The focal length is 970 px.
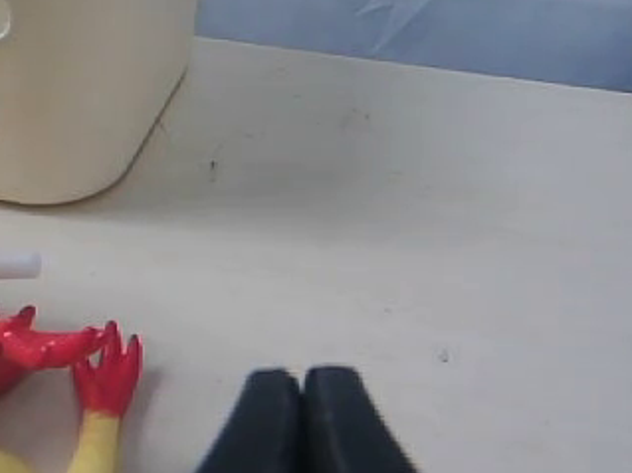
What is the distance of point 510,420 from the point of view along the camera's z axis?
40.5 centimetres

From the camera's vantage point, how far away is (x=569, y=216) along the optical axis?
21.44 inches

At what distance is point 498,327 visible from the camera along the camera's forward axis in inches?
17.87

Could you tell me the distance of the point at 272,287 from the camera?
46.0cm

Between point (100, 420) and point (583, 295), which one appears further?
point (583, 295)

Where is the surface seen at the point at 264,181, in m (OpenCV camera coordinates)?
(-0.029, -0.031, 0.539)

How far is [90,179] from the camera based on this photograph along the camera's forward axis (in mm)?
490

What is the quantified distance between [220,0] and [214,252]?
15.57 inches

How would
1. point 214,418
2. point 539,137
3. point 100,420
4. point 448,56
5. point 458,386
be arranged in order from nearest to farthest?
point 100,420, point 214,418, point 458,386, point 539,137, point 448,56

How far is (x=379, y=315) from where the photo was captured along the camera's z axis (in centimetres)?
45.1

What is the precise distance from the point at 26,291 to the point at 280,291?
0.375 feet

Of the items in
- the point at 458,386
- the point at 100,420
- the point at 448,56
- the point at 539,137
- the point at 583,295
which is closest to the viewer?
the point at 100,420

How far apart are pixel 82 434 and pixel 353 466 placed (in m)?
0.279

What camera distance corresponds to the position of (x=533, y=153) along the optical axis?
1.978 feet

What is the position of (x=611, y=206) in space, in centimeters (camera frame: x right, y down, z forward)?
(16.8, -1.7, 55.8)

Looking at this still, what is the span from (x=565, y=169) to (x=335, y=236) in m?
0.171

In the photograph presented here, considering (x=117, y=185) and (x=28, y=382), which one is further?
(x=117, y=185)

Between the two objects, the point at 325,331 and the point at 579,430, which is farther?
the point at 325,331

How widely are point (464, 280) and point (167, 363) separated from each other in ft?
0.513

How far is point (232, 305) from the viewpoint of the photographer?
17.53 inches

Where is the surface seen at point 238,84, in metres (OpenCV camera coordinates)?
(-0.051, -0.101, 0.637)

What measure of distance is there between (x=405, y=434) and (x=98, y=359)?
4.86 inches

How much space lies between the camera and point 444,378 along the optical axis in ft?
1.379
